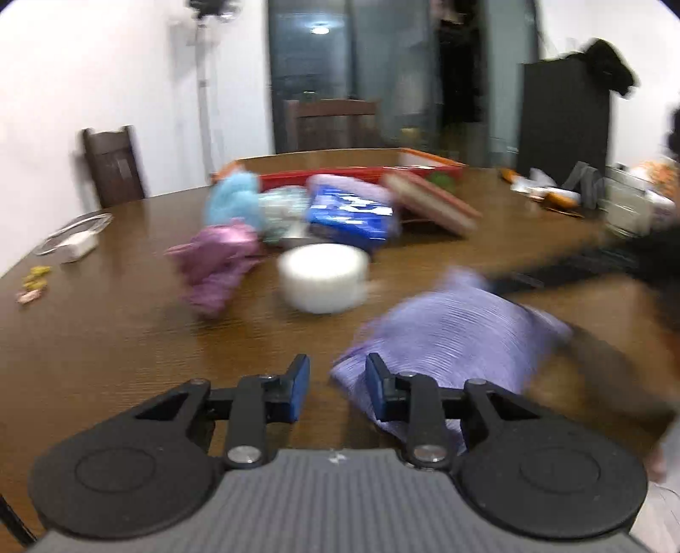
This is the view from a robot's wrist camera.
How much distance separates the camera from the red cardboard box seen at (353, 172)?
364 millimeters
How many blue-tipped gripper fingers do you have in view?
There are two blue-tipped gripper fingers in view.
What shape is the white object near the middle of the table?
A short, round cylinder
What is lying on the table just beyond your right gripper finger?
It is a crumpled light purple cloth.
